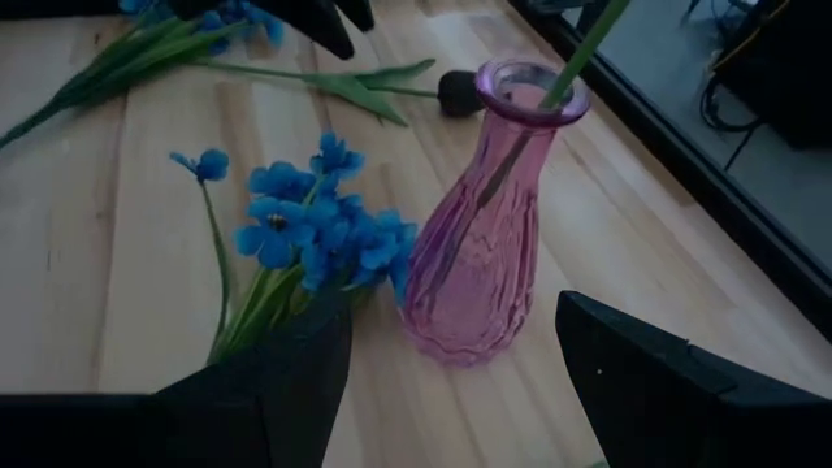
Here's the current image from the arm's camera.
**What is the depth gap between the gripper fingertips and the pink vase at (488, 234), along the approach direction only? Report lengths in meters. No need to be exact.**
0.05 m ahead.

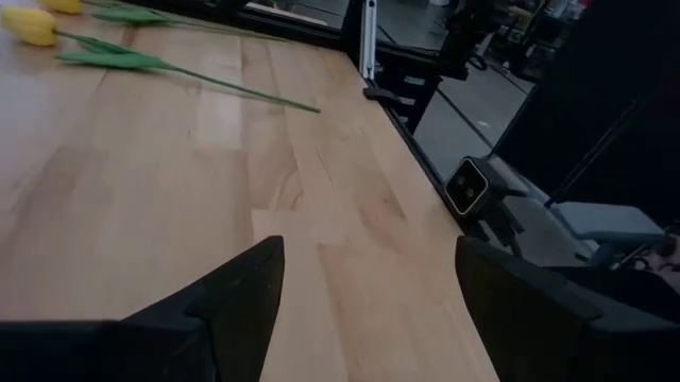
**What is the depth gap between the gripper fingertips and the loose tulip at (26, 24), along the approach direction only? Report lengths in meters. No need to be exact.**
0.27 m ahead.

